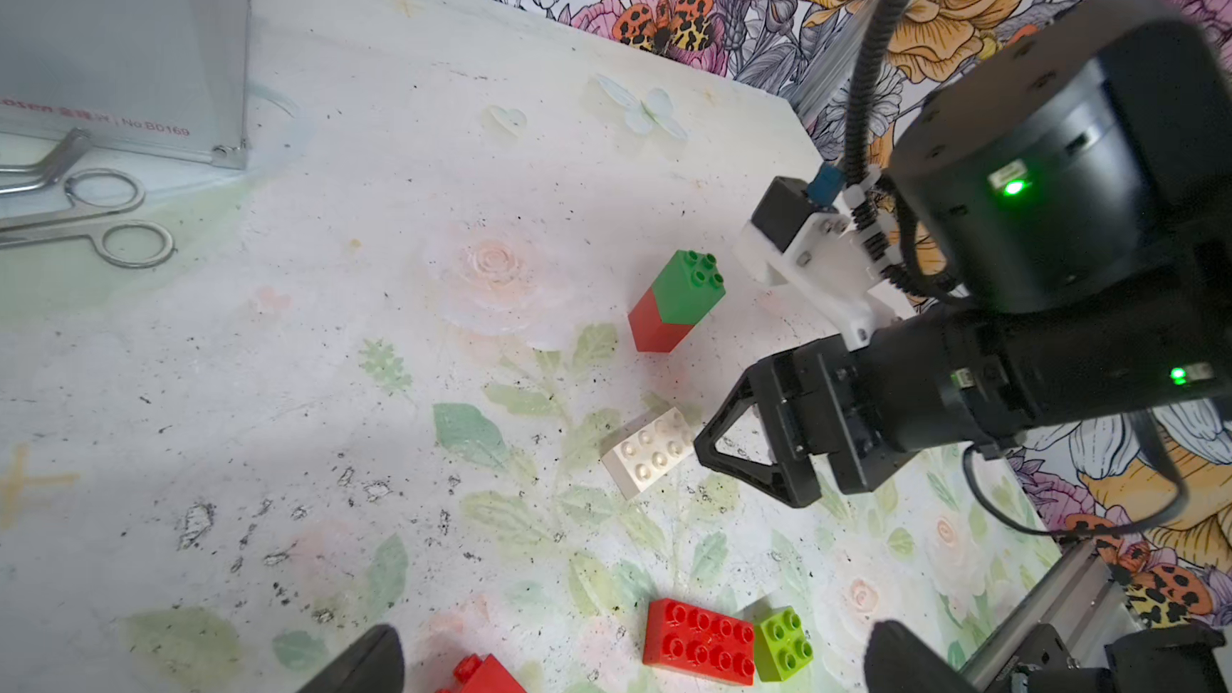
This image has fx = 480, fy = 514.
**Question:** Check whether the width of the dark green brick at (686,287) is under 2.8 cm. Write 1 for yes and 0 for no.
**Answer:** 0

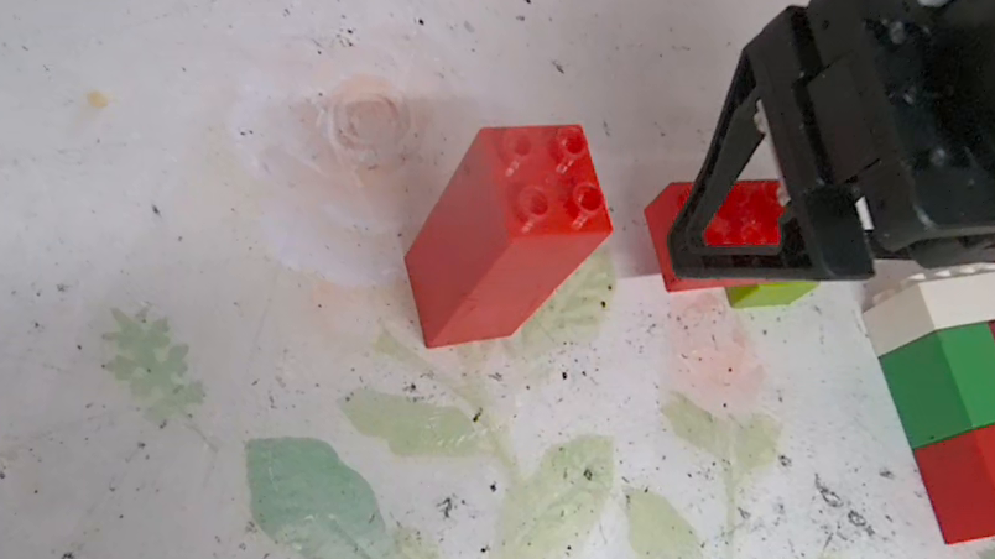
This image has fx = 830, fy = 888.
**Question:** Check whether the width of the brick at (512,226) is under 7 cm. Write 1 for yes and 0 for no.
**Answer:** 1

